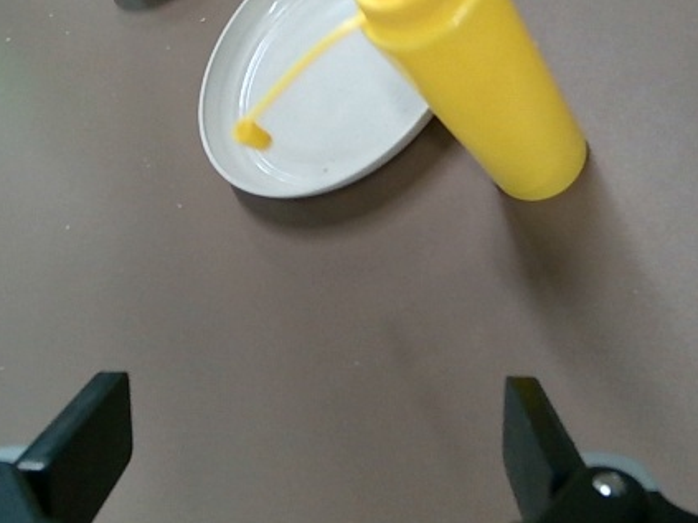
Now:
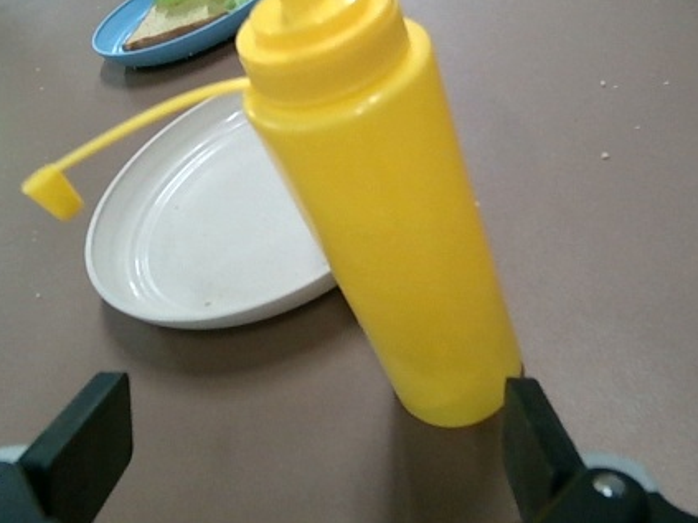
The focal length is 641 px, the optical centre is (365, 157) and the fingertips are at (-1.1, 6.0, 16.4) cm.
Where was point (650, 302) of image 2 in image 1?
[670, 65]
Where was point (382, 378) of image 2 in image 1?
[486, 181]
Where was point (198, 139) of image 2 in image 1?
[251, 36]
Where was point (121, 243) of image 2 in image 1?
[231, 144]
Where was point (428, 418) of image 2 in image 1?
[530, 197]
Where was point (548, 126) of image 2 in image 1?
out of view
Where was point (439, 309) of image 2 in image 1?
[528, 125]
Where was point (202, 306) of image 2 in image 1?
[321, 173]
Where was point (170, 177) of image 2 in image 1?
[242, 77]
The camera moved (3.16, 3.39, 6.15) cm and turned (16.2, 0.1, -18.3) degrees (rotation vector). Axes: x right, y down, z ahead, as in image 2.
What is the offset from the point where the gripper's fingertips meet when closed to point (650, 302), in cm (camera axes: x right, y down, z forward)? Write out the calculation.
In image 1: (670, 65)
Lens distortion: small
Without the rotation = (670, 65) rotated by (-16.2, -0.1, 18.3) degrees = (660, 347)
Disparity in y = 347 - 302 = 45 px
Pixels from centre = 347 - 157 = 190 px
Depth = (focal length × move down - pixels from centre × move ahead) / disparity = (641 × 3.39 - 190 × 6.15) / 45 = (2172.99 - 1168.5) / 45 = 1004.49 / 45 = 22.3 cm
Right of the camera ≈ 10.0 cm
Down from the camera ≈ 5.1 cm
From the fingertips = (right, down, depth) - fingertips = (10.0, 5.1, 22.3) - (-1.1, 6.0, 16.4) = (11.1, -0.9, 5.9) cm
Between the fingers? no
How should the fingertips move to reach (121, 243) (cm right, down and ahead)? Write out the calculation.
In image 1: (231, 144)
Lens distortion: small
Without the rotation = (231, 144) rotated by (-16.2, -0.1, 18.3) degrees = (208, 282)
Disparity in x = 208 - 121 = 87 px
Pixels from centre = 208 - 365 = -157 px
Depth = (focal length × move right - pixels from centre × move ahead) / disparity = (641 × 3.16 - (-157) × 6.15) / 87 = (2025.56 - (-965.55)) / 87 = 2991.11 / 87 = 34.4 cm
Right of the camera = (x - centre x) × depth / focal length = (121 - 365) × 34.4 / 641 = -13.1 cm
Down from the camera = (y - centre y) × depth / focal length = (243 - 157) × 34.4 / 641 = 4.6 cm
From the fingertips = (right, down, depth) - fingertips = (-13.1, 4.6, 34.4) - (-1.1, 6.0, 16.4) = (-12.0, -1.4, 18.0) cm
Between the fingers? no
